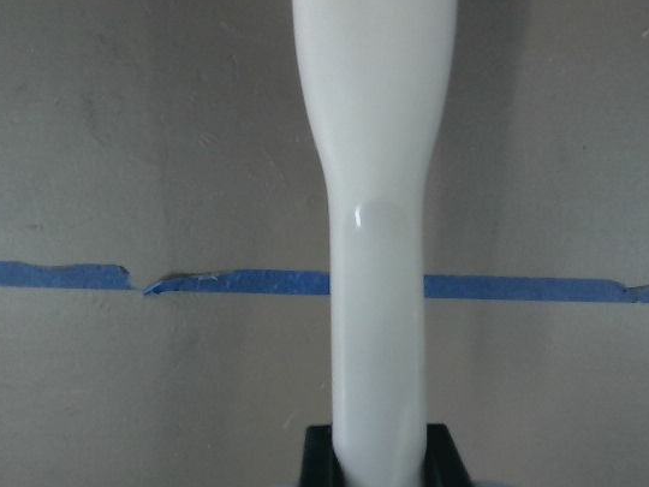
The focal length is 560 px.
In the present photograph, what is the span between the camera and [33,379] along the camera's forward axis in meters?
0.220

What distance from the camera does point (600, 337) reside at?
8.88 inches

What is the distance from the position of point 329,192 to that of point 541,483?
0.189m

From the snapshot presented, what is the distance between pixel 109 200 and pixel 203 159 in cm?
3.6

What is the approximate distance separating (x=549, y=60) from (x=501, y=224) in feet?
0.191

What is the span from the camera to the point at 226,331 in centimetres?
21.7

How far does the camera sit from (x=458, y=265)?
0.693 ft

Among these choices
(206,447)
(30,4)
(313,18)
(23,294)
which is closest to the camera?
(313,18)

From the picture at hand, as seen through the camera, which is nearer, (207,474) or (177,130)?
(177,130)

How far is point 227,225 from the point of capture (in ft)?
0.664

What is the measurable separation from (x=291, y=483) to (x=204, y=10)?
0.632 ft

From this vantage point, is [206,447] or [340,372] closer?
[340,372]

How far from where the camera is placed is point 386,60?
0.434ft

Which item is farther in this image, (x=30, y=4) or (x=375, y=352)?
(x=30, y=4)

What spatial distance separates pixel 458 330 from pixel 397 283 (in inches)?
3.58

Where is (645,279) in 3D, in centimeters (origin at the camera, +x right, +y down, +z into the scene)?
(12.7, 1.4, 21.8)

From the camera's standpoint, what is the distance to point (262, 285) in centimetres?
21.1

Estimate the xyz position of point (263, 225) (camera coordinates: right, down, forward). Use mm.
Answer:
(-22, -6, 203)

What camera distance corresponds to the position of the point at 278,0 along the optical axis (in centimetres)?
17.9

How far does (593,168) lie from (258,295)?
0.132 meters

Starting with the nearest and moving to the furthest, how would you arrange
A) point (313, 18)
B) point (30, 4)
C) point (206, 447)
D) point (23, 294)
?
point (313, 18) < point (30, 4) < point (23, 294) < point (206, 447)

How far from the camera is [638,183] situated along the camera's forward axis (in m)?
0.205

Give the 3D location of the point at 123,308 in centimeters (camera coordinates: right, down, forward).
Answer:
(-7.6, 2.5, 21.1)
